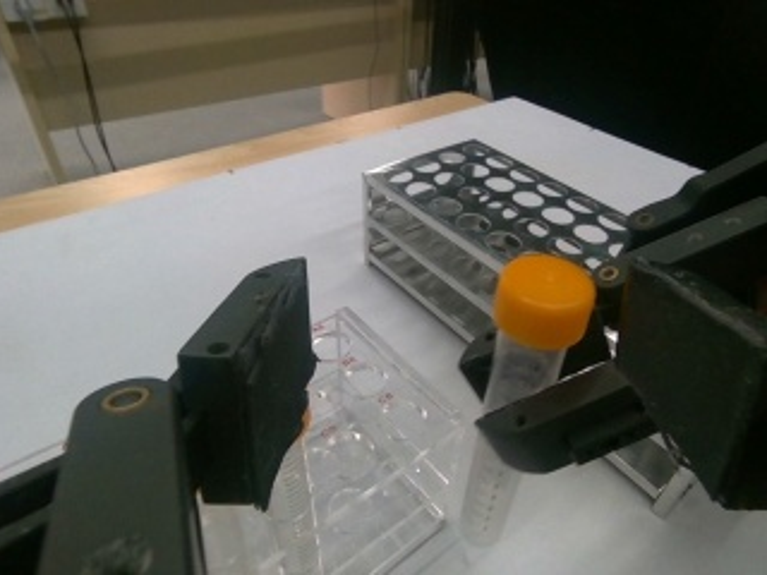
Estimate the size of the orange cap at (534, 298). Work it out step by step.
Actual size ~ 2.0 cm
Opposite edges: (497, 286), (588, 316)
Size in the image = sqrt((588 - 497)**2 + (316 - 286)**2) = 96 px
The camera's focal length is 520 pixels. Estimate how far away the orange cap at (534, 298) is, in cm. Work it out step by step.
Distance from the camera = focal length * actual size / size in the image = 520 * 2.0 / 96 = 10.8 cm
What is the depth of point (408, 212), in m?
0.332
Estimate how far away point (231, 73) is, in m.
1.522
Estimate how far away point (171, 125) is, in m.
2.164
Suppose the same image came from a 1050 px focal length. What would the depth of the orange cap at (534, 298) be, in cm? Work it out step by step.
Distance from the camera = focal length * actual size / size in the image = 1050 * 2.0 / 96 = 21.9 cm
